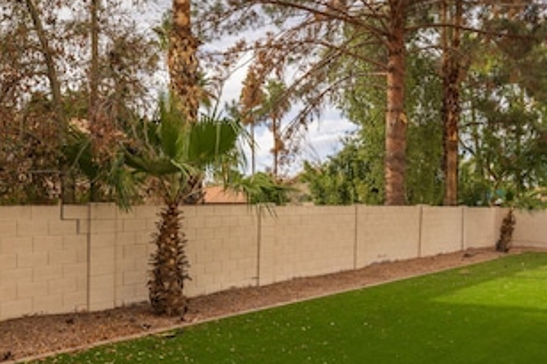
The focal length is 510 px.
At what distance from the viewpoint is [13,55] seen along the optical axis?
6.15 metres

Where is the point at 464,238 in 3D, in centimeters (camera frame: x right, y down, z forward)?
(692, 209, 1819)

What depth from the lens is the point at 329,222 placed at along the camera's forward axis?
38.1ft

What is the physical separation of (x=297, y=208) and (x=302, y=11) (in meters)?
6.29

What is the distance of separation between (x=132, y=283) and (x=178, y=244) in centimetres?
100

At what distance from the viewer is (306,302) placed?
8.57 m

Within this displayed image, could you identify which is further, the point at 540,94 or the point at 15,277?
the point at 540,94

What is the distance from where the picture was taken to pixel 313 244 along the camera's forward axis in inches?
440

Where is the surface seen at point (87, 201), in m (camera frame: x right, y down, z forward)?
(-2.65, 0.31, 7.50)

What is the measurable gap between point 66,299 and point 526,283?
9394 mm

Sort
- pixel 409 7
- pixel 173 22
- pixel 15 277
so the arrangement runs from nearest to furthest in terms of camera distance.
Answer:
pixel 15 277, pixel 173 22, pixel 409 7

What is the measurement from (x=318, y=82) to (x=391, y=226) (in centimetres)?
451

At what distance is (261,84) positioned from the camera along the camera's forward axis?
1324 centimetres

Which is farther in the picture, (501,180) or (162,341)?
(501,180)

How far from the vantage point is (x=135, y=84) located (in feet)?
21.3

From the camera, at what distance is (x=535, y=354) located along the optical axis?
5.52 m

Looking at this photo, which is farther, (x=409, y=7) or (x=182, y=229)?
(x=409, y=7)

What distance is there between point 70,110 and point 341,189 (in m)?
18.0

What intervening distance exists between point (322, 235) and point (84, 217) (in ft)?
18.9

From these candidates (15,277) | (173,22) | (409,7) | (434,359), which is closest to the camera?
(434,359)

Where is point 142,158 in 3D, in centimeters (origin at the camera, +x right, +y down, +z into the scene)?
(-165, -27, 667)

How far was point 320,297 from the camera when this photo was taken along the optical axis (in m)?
9.10

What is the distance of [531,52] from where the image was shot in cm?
1358
